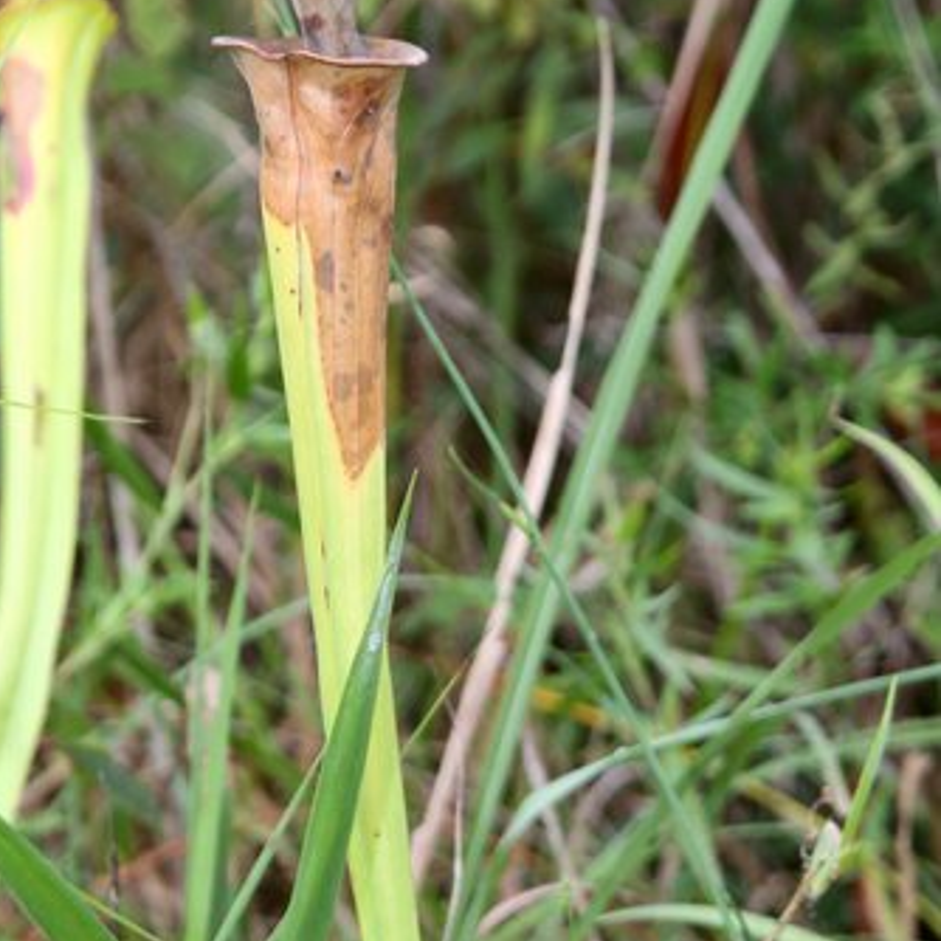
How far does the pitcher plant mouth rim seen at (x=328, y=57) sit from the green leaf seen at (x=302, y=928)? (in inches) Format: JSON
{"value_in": 11.4}
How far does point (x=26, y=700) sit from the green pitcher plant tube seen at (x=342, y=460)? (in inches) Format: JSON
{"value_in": 13.8}
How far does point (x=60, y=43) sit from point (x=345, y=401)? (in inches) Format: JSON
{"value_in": 15.0}
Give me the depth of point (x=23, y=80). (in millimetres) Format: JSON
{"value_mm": 1464}
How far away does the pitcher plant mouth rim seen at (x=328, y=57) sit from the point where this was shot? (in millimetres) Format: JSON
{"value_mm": 1115}
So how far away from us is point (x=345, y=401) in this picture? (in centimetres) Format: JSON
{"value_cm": 114.7}
